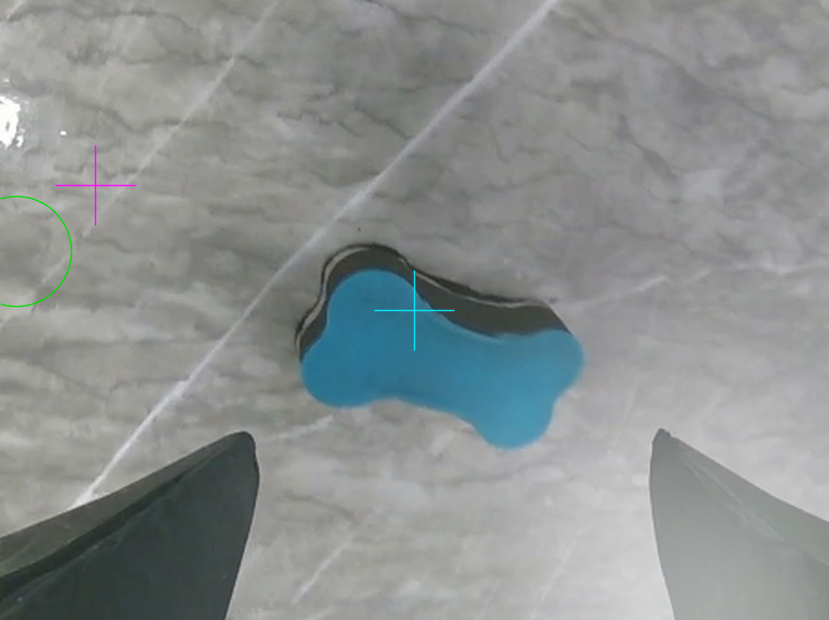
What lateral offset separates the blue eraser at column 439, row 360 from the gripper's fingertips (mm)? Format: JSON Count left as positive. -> {"left_mm": 4}
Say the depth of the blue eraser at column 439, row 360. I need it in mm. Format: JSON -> {"answer_mm": 179}
